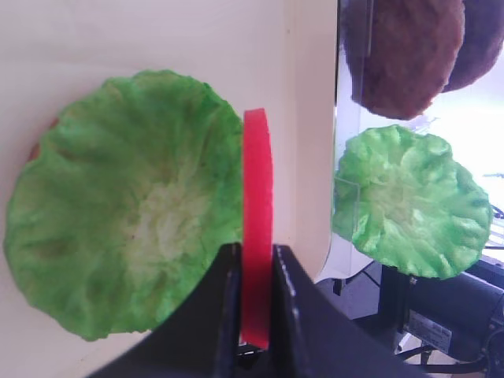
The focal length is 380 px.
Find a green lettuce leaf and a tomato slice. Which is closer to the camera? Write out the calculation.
Green lettuce leaf: at (412, 209), depth ≈ 27.6 cm
Tomato slice: at (257, 161), depth ≈ 10.1 cm
Comparison: 10.1 < 27.6
Closer to the camera: tomato slice
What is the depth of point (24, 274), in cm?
14.3
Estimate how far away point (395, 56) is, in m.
0.206
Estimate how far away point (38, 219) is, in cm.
13.9
